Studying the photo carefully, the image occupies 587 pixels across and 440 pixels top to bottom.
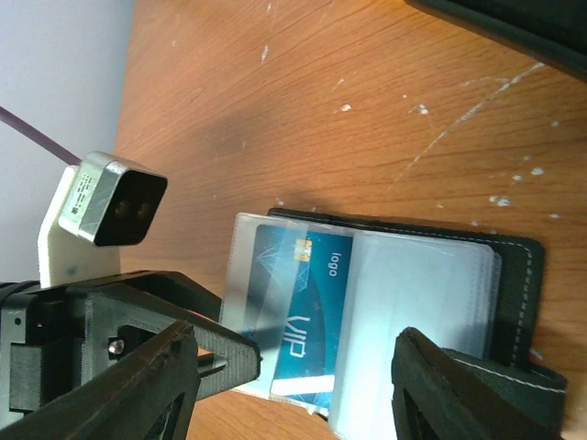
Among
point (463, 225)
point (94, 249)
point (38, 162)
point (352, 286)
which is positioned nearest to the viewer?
point (463, 225)

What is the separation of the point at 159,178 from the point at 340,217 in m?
0.100

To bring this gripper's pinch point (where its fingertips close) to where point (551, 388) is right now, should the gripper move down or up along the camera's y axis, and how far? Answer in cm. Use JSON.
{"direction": "down", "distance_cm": 1.8}

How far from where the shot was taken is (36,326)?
0.149 meters

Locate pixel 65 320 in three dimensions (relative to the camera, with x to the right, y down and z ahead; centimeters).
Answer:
(-10.3, 4.6, 16.0)

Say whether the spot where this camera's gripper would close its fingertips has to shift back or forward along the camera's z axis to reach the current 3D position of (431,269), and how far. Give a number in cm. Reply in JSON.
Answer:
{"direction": "forward", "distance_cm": 4.1}

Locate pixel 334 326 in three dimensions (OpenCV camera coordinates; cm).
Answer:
(1.9, 5.1, 16.9)

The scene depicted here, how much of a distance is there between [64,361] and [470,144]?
0.645 ft

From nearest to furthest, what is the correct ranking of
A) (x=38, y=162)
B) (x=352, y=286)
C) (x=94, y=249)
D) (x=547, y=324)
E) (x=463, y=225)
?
1. (x=547, y=324)
2. (x=463, y=225)
3. (x=352, y=286)
4. (x=94, y=249)
5. (x=38, y=162)

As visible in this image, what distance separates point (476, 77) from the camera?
0.147m

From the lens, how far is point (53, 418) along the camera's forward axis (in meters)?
0.051

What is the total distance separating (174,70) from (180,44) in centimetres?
3.0

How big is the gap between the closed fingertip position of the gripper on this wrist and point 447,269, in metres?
0.068

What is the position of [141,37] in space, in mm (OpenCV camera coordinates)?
(-235, -282, 553)

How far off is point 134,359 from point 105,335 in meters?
0.105

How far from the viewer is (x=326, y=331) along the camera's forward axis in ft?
0.555

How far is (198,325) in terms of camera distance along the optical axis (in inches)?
6.21

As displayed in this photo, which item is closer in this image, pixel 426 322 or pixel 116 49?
pixel 426 322

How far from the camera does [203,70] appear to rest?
358 mm

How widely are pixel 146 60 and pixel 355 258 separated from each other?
0.491 meters

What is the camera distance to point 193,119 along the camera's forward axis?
1.176 ft

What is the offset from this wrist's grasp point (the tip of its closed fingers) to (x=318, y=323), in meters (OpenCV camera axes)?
(0.011, 0.017, 0.073)

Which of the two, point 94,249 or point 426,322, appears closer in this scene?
point 426,322

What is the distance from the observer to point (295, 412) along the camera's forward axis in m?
0.201

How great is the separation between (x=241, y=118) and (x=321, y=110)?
0.093 metres

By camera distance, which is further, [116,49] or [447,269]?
[116,49]

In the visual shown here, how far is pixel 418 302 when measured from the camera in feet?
0.452
